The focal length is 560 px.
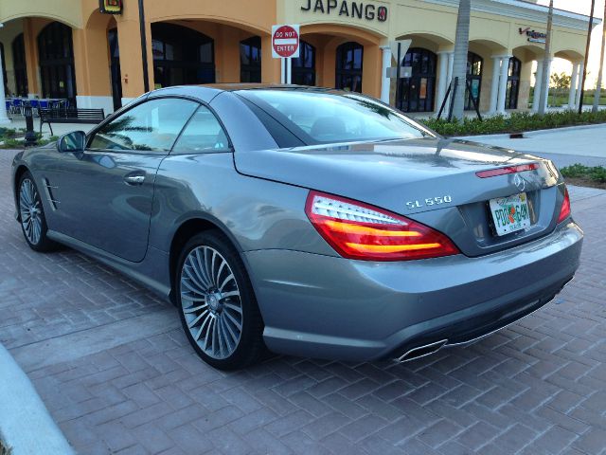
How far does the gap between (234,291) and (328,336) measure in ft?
2.09

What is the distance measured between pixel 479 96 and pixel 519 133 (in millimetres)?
20650

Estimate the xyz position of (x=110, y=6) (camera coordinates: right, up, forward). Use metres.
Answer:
(-6.03, 6.92, 17.56)

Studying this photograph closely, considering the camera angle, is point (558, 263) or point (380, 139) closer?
point (558, 263)

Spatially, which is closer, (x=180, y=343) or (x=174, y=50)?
(x=180, y=343)

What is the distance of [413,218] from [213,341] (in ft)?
4.59

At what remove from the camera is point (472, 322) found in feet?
8.45

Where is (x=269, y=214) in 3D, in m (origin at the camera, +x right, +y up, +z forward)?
(-0.16, 0.06, 2.69)

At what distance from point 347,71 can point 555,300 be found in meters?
28.8

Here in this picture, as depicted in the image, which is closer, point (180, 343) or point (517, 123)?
point (180, 343)

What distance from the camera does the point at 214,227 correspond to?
3066mm

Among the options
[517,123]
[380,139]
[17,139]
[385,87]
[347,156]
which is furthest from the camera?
[385,87]

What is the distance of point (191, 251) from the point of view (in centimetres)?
320

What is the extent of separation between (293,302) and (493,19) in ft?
106

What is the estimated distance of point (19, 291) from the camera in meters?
4.35

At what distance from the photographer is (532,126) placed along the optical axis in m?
19.9

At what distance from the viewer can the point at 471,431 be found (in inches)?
104

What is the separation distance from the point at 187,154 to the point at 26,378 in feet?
4.94

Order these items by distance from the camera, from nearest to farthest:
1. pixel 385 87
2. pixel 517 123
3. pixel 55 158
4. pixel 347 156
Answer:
pixel 347 156 → pixel 55 158 → pixel 517 123 → pixel 385 87

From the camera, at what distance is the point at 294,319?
265 cm

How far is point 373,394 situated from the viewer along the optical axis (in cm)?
296

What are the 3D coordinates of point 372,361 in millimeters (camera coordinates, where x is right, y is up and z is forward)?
(317, -610, 2555)

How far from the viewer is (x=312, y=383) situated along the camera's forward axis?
3.07 meters
